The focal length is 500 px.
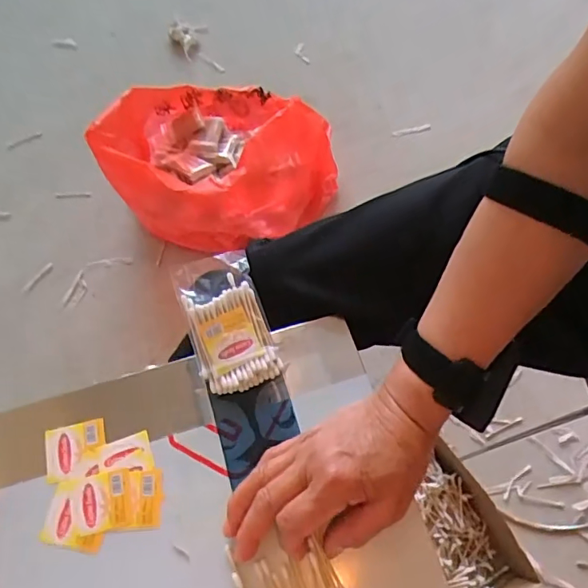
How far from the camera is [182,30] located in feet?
4.01

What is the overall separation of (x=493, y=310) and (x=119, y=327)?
0.74m

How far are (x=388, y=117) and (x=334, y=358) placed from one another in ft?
2.95

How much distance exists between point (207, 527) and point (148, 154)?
0.79 m

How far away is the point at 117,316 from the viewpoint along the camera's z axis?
35.76 inches

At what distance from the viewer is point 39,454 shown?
1.270 feet

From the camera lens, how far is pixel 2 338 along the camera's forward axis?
0.86m

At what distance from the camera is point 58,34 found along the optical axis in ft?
3.93

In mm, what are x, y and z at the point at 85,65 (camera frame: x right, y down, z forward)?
(-553, -606, 1320)

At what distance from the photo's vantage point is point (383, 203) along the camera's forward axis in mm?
436

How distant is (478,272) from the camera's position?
0.31 metres

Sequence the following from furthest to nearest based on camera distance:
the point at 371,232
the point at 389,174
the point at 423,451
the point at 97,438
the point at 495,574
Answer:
the point at 389,174 > the point at 495,574 > the point at 371,232 > the point at 97,438 > the point at 423,451

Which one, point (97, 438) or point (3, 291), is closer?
point (97, 438)

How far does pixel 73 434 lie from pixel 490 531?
0.64 meters

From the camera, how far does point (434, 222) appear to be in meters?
0.43

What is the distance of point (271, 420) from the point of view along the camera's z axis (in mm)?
387

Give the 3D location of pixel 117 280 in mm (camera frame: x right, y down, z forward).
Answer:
(-335, -27, 944)

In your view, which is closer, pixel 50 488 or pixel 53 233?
pixel 50 488

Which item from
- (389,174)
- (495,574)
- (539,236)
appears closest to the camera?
(539,236)

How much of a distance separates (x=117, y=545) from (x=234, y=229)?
67.1 centimetres

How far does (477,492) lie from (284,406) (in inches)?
19.88

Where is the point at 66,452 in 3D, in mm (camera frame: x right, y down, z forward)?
(-169, 118, 370)

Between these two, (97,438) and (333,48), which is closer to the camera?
(97,438)
